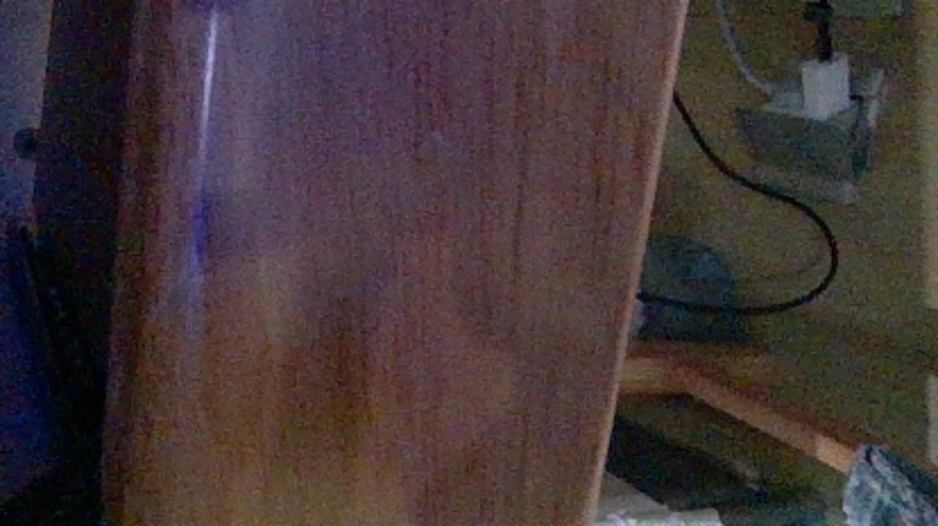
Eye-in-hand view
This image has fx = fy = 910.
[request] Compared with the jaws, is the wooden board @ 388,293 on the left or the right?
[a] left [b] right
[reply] a
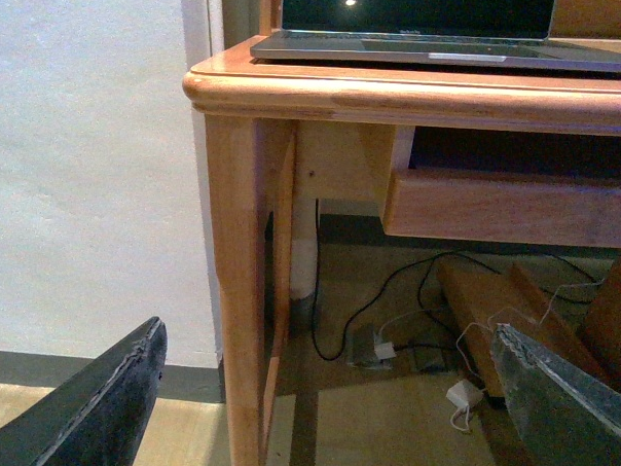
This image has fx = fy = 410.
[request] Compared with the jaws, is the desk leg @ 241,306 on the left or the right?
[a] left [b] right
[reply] a
